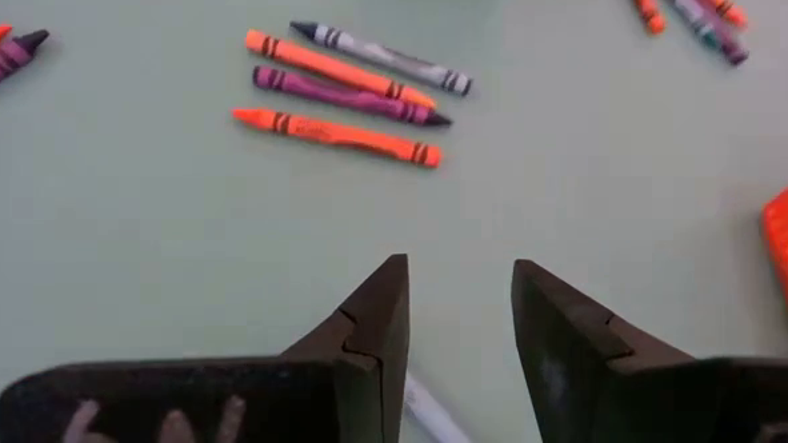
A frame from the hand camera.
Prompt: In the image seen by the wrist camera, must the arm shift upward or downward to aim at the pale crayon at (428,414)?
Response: down

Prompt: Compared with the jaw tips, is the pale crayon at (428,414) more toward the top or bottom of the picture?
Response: bottom

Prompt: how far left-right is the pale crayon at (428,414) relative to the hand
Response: left 9 millimetres

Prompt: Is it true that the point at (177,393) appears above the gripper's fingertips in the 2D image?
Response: no

